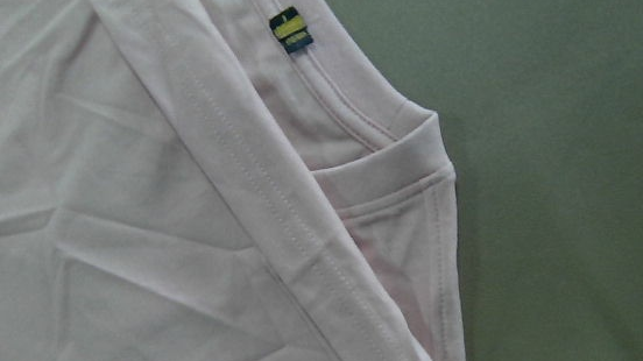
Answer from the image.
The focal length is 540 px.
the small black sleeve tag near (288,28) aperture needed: 1.2 centimetres
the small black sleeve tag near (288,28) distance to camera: 20.7 centimetres
